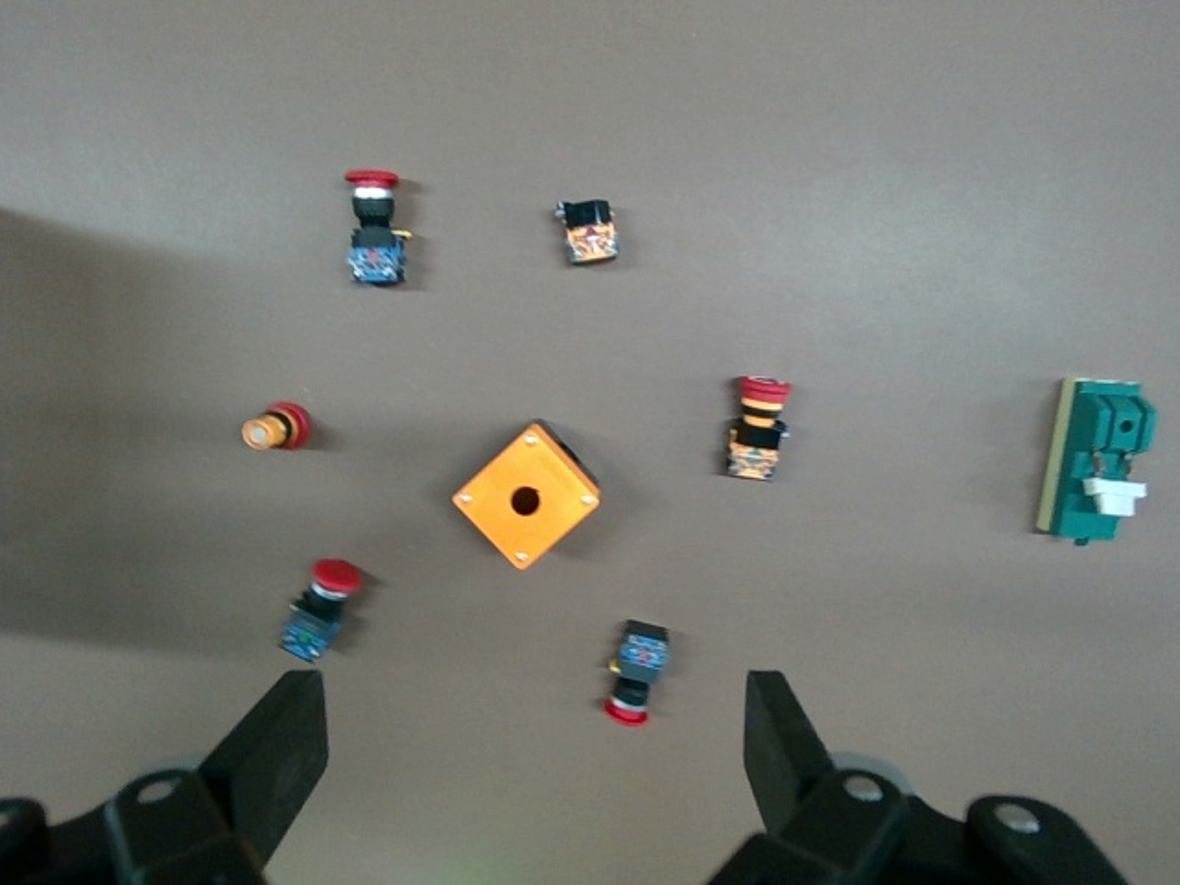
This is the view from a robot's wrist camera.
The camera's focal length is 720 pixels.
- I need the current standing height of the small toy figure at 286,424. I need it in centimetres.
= 4.7
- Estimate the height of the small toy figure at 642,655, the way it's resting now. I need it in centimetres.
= 2.9
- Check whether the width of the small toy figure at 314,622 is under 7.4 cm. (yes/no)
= Yes
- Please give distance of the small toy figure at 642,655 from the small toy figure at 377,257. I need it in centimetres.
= 36.1
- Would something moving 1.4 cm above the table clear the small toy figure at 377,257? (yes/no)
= No
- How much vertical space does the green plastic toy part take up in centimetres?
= 5.1
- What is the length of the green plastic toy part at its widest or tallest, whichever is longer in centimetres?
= 12.2
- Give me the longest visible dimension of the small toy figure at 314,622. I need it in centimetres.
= 8.4
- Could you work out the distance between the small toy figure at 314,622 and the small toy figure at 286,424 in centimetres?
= 15.8
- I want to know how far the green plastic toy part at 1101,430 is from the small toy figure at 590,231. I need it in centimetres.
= 39.1
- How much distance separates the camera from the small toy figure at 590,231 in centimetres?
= 50.4
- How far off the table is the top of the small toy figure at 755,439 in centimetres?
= 3.1
